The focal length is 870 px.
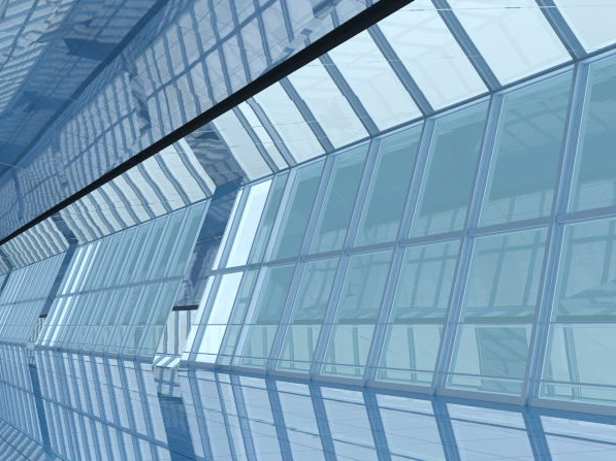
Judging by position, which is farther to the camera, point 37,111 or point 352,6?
point 37,111

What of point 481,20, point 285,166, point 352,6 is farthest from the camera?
point 285,166

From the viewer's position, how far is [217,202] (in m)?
22.2

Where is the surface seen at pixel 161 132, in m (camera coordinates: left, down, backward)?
(2.17, -1.45, -13.07)

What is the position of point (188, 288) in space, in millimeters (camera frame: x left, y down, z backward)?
(2802, 1260, -21642)

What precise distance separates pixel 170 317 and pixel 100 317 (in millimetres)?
36000

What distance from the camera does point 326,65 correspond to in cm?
957

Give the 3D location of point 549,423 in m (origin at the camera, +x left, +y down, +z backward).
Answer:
(-2.35, 1.81, -9.03)

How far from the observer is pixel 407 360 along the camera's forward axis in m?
39.4

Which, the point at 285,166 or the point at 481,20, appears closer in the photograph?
the point at 481,20

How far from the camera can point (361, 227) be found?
40707mm

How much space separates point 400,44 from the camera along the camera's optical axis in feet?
29.9

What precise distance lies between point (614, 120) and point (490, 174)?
943 centimetres

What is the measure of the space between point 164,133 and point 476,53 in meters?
5.07

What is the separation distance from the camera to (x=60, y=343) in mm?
38185

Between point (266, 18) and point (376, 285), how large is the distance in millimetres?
31990

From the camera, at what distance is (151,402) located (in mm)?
11474

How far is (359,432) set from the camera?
825cm

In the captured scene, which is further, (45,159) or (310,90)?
(45,159)

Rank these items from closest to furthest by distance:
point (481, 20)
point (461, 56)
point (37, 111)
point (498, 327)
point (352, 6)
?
point (352, 6), point (481, 20), point (461, 56), point (37, 111), point (498, 327)

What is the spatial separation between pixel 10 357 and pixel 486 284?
72.9 feet

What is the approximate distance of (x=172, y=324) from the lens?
21647 millimetres

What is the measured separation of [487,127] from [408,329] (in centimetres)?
2665
